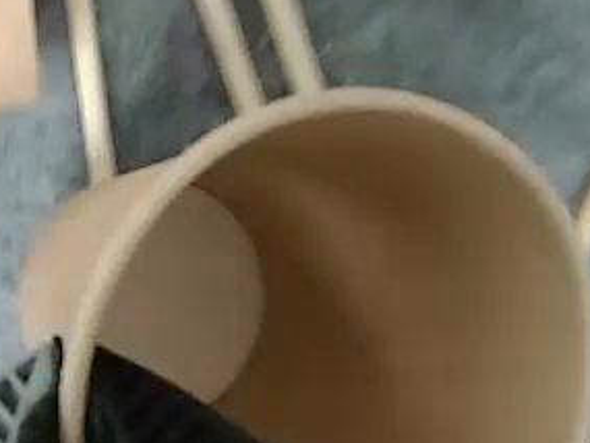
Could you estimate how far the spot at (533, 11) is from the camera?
It's about 22 centimeters away.
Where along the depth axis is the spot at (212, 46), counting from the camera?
Estimated at 21 centimeters.
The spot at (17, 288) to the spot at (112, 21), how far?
approx 7 centimeters
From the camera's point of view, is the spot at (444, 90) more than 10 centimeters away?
yes
